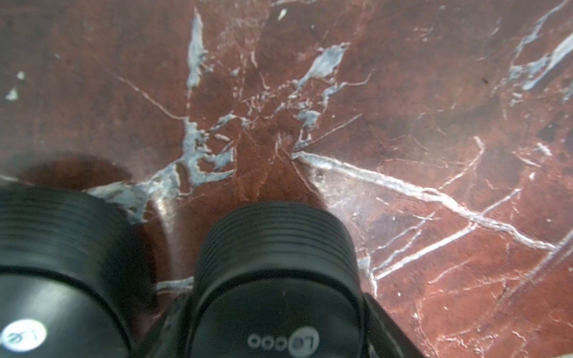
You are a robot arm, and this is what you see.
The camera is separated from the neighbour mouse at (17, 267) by 6.4 centimeters.
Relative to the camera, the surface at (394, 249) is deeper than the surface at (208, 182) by 2.7 centimeters.
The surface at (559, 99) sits 11.2 centimeters from the camera.
